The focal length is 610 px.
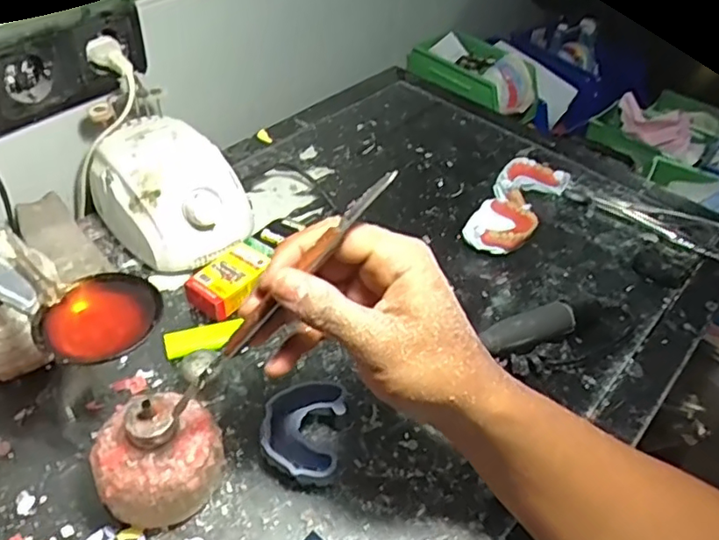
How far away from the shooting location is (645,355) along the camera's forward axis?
501mm

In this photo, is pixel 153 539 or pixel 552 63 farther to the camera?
pixel 552 63

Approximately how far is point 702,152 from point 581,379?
54.1cm

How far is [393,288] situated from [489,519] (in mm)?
179

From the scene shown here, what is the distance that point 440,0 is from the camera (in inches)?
33.33

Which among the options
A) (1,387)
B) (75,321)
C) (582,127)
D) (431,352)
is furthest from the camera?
(582,127)

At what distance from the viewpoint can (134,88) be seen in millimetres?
531

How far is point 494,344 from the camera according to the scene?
45.7 cm

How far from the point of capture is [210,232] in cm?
51.6

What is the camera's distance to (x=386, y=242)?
324 millimetres

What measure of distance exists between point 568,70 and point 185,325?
769 mm

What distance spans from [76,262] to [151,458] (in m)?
0.232

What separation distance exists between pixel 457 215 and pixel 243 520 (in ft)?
1.146

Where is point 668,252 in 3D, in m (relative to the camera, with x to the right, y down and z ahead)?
(0.301, -0.017, 0.593)

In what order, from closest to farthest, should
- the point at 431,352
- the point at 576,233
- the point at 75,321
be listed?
1. the point at 431,352
2. the point at 75,321
3. the point at 576,233

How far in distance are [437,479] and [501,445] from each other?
100 mm

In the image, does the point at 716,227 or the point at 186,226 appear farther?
the point at 716,227

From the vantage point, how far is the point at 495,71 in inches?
31.78

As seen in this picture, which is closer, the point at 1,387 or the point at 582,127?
the point at 1,387

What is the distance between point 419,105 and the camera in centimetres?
74.7

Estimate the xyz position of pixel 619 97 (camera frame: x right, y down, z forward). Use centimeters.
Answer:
(38.7, -25.7, 90.8)

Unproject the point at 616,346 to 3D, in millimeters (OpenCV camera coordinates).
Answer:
(212, 63, 502)

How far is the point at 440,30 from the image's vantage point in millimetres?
860
